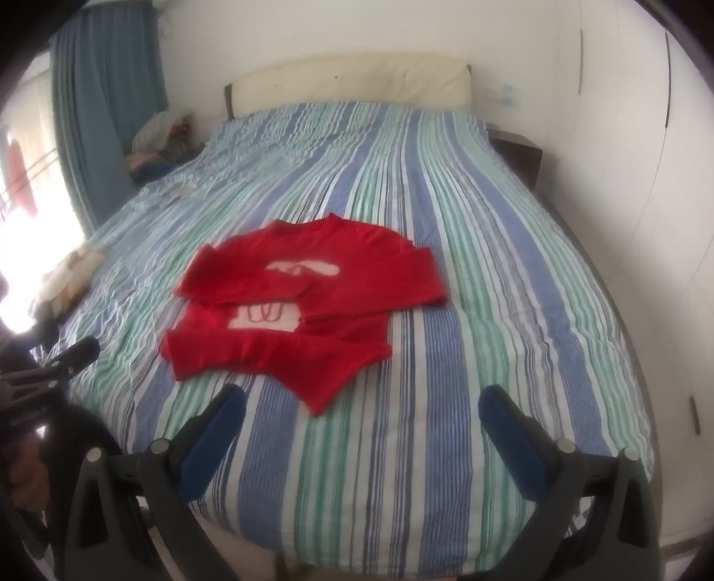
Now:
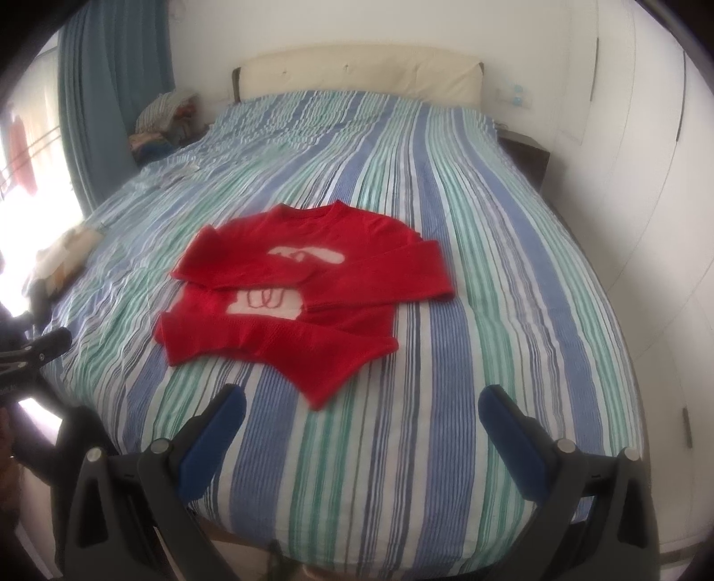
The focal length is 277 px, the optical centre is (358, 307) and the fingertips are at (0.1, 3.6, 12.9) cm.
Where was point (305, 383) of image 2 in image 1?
[305, 392]
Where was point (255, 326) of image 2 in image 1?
[256, 339]
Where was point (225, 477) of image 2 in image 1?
[232, 484]
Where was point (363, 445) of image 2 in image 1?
[363, 449]
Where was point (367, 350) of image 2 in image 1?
[363, 357]
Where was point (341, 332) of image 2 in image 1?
[337, 341]
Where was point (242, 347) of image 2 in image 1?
[244, 360]
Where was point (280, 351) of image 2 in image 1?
[280, 362]
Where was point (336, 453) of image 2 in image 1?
[337, 458]
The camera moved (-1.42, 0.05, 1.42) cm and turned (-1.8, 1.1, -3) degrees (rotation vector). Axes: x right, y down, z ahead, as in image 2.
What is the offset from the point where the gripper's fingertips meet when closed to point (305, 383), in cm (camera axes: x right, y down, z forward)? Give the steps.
In image 1: (305, 392)
Lens distortion: small
Corrected for the turn = (305, 392) rotated by (1.8, -1.1, 3) degrees = (296, 380)
Shift in x = 296 - 305 = -9 px, too small to triangulate
Depth by eye ≈ 30.4 cm
Right of the camera ≈ -6.0 cm
Down from the camera ≈ 8.7 cm
Offset = (right, down, depth) - fingertips = (-6.0, 8.7, 30.4) - (0.1, 3.6, 12.9) = (-6.1, 5.1, 17.5) cm
If I closed now, would that point be between the fingertips? no
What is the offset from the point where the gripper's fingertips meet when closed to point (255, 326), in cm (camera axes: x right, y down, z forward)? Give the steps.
In image 1: (256, 339)
Lens distortion: small
Corrected for the turn = (256, 339) rotated by (1.8, -1.1, 3) degrees = (249, 325)
Shift in x = 249 - 255 = -6 px, too small to triangulate
Depth by eye ≈ 32.9 cm
Right of the camera ≈ -12.9 cm
Down from the camera ≈ 2.3 cm
Offset = (right, down, depth) - fingertips = (-12.9, 2.3, 32.9) - (0.1, 3.6, 12.9) = (-13.0, -1.3, 20.0) cm
If I closed now, would that point be between the fingertips? no
